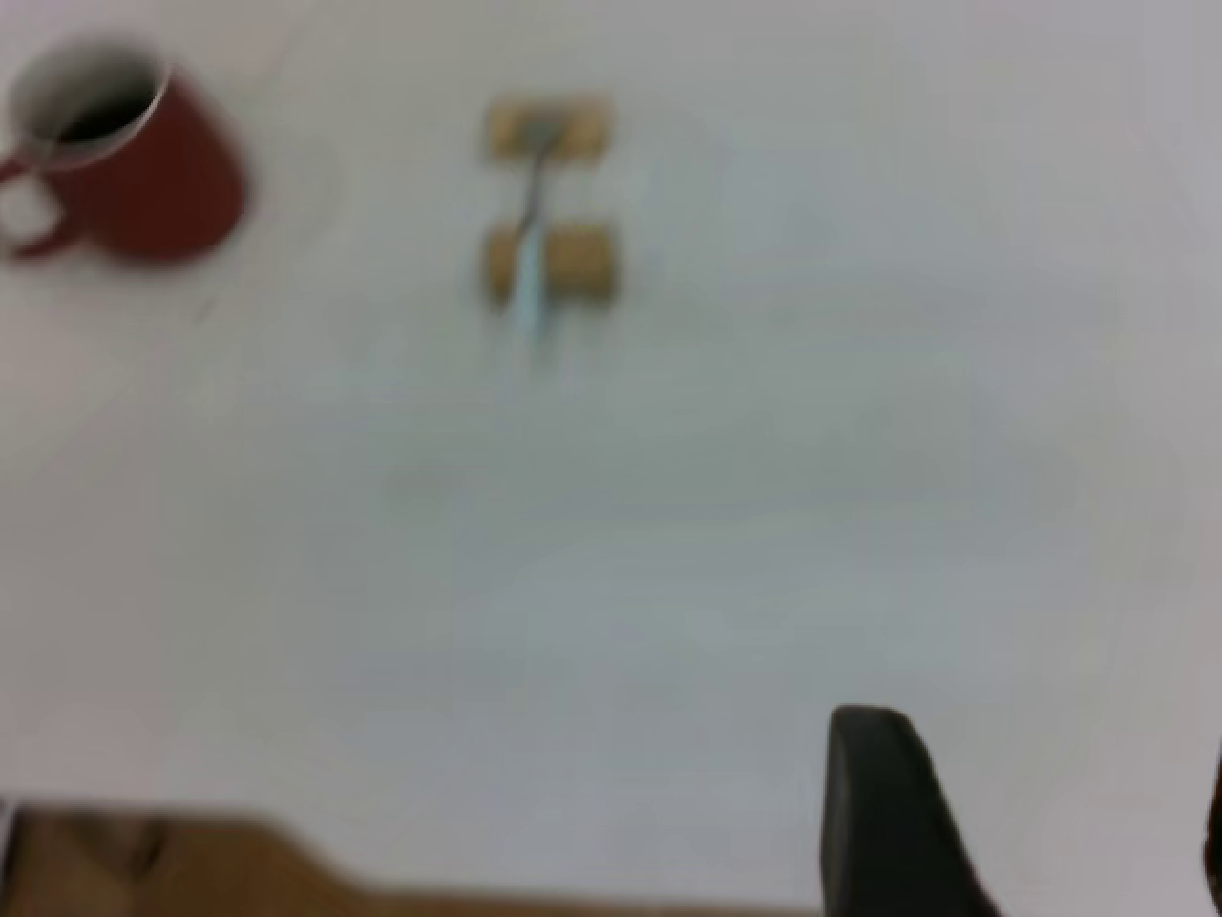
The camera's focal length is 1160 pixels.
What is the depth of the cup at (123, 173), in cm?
54.2
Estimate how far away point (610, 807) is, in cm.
47.0
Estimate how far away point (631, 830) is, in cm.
46.6
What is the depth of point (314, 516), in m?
0.532
